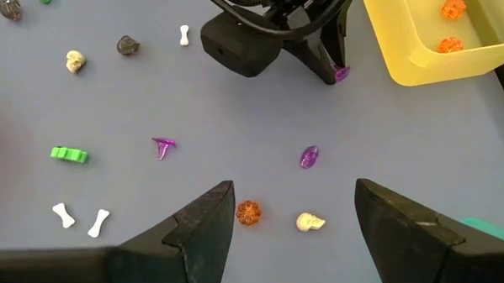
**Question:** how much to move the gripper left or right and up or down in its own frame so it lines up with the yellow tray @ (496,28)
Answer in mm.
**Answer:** Right by 224 millimetres, up by 75 millimetres

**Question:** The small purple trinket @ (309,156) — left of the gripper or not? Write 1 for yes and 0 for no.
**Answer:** 0

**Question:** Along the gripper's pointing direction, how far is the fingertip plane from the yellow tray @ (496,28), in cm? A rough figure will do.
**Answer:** 21 centimetres

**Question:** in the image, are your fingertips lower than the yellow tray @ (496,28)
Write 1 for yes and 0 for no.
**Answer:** 1

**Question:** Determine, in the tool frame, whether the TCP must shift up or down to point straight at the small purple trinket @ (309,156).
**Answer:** Down

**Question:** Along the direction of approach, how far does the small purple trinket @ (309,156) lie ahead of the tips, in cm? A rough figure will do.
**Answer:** 15 centimetres

